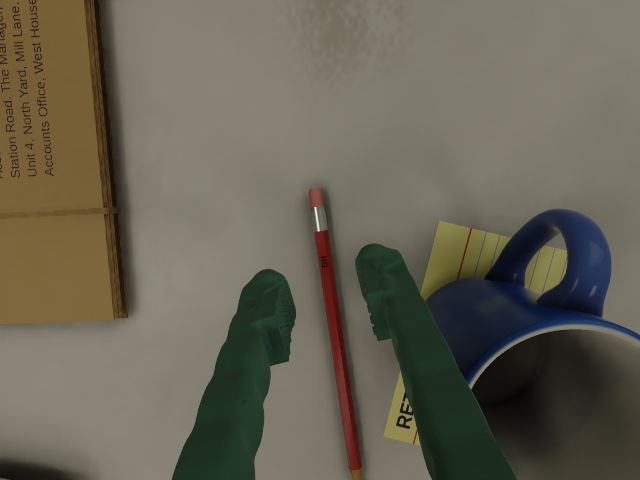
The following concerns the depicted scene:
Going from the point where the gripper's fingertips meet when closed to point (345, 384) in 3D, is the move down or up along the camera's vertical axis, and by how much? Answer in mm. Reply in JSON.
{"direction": "down", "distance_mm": 60}

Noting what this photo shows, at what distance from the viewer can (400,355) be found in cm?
10.2

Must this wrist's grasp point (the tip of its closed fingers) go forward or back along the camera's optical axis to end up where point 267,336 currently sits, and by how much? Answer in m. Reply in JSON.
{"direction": "back", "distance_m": 0.034}

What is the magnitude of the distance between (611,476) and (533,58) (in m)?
0.19

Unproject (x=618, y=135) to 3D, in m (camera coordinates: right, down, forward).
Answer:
(0.158, -0.055, 0.220)

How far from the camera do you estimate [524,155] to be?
0.731 feet

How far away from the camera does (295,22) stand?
0.22 meters

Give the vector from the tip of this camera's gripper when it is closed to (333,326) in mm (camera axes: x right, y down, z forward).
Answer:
(5, 28, 56)

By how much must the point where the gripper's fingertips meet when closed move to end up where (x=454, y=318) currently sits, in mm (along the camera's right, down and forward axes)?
(55, 14, 5)

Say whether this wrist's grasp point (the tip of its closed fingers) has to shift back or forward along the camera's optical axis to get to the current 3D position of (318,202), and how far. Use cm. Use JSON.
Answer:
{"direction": "forward", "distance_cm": 5.0}

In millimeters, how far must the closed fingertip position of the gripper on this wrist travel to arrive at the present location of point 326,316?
67

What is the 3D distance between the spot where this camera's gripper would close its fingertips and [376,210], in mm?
73

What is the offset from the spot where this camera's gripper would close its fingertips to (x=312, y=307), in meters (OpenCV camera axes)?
(-0.006, 0.019, 0.063)

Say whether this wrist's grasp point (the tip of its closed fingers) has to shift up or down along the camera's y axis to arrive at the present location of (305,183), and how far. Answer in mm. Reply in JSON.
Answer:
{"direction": "up", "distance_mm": 51}

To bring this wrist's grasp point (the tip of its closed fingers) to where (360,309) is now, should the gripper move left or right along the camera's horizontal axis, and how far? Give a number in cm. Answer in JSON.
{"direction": "right", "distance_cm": 2.1}

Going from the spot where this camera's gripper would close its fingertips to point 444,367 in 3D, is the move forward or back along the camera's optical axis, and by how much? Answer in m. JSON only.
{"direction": "back", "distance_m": 0.080}

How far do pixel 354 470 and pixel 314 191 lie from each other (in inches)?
6.20

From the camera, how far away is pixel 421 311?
0.12 metres

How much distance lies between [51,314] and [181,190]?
0.321 feet

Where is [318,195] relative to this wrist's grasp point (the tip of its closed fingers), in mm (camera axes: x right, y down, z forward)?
(-3, -43, 50)
